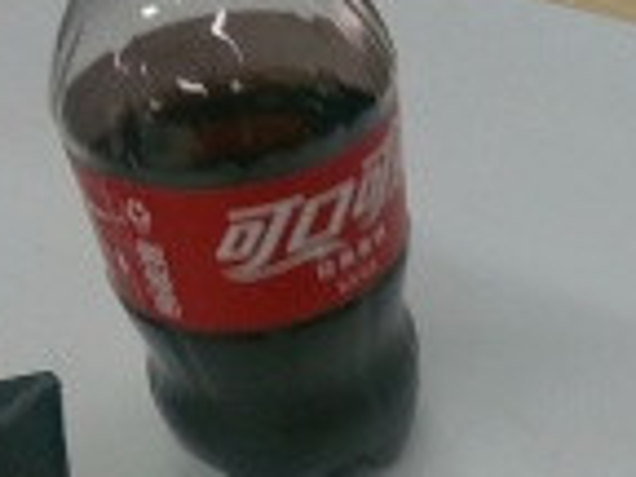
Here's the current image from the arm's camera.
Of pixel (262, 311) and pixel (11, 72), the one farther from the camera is pixel (11, 72).
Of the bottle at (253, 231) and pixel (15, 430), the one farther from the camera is the bottle at (253, 231).
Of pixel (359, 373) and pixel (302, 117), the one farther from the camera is pixel (359, 373).
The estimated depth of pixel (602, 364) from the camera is 245 mm.
